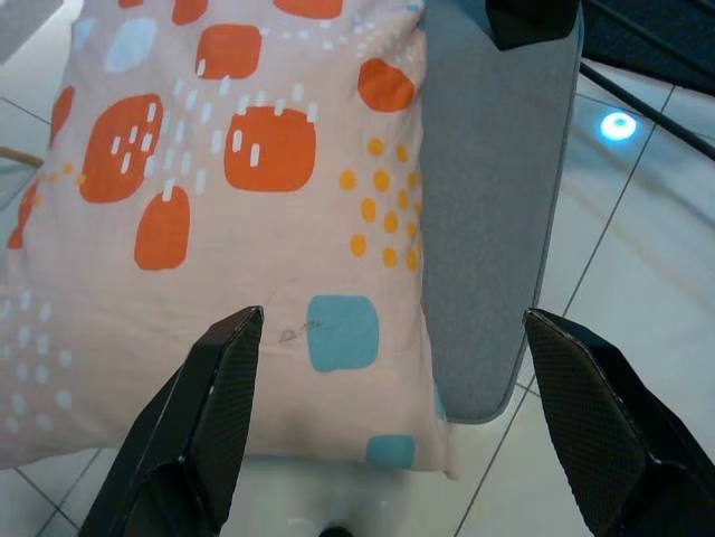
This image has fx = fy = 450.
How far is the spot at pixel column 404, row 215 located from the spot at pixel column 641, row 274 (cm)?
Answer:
Somewhere around 62.9 cm.
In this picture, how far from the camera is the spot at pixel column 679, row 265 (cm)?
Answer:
It's roughly 74.6 cm from the lens.
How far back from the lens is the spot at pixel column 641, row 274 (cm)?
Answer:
Estimated at 75.2 cm.
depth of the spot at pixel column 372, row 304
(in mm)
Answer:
Its depth is about 273 mm.
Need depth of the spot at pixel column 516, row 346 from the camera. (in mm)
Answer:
Estimated at 365 mm.
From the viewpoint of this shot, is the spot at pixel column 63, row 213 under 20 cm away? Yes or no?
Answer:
No
